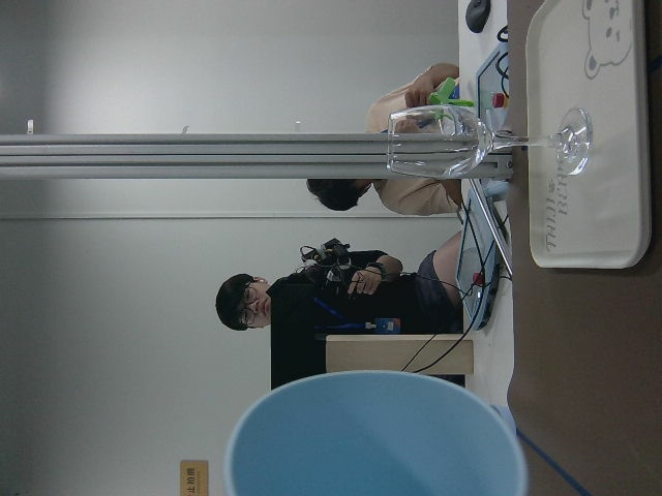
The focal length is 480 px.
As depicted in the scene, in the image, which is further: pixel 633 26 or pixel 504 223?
pixel 504 223

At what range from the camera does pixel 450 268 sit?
1476 millimetres

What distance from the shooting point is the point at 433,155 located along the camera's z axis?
0.494 meters

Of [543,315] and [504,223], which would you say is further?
[504,223]

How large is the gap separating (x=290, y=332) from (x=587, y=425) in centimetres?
89.0

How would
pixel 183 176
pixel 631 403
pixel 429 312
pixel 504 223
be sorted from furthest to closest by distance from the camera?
pixel 429 312 > pixel 504 223 > pixel 183 176 > pixel 631 403

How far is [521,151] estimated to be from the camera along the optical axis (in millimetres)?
644

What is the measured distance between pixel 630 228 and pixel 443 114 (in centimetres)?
20.0

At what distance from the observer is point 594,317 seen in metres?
0.475

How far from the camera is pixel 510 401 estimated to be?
0.708 meters

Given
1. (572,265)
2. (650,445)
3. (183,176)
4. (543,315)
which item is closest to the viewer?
(650,445)

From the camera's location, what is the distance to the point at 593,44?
0.468m

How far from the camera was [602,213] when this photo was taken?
455 millimetres

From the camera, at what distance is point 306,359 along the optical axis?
1297 millimetres

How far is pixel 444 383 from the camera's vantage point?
0.213m

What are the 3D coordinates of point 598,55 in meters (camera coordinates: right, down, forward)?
(0.256, -0.188, 0.459)

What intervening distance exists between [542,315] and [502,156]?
230 mm

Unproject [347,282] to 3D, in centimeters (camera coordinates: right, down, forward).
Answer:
(4.6, 9.6, 145.4)

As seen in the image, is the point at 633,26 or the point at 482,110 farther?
the point at 482,110

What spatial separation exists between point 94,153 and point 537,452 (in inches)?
28.52

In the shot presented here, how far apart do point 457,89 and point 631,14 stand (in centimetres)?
106.6

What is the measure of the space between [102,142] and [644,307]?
2.235 feet

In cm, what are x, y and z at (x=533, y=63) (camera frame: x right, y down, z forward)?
(25.2, -23.4, 60.0)
